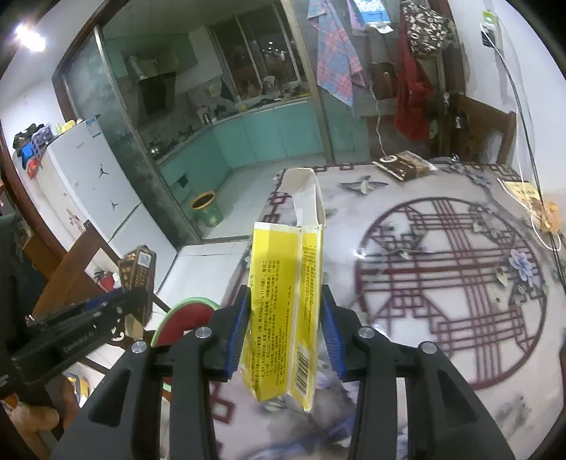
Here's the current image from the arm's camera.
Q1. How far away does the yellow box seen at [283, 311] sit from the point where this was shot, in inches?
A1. I'd say 4.6 inches.

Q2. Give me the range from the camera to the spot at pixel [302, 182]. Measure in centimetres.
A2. Somewhere near 12.8 centimetres.

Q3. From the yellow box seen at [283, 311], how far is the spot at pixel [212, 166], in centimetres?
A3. Somewhere around 265.4 centimetres.

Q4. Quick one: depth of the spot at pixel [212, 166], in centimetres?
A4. It's 245.2 centimetres away.

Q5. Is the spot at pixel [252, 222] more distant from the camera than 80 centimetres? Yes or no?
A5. Yes.

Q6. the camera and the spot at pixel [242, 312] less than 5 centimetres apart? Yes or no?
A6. No.

